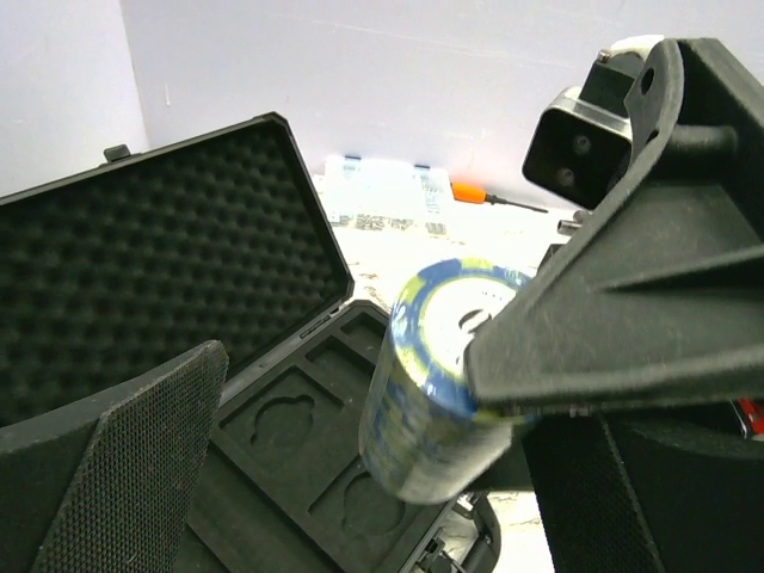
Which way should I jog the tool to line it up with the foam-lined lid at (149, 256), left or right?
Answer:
From what I can see, left.
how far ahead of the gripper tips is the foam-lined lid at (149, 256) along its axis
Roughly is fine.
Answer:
19 cm forward.
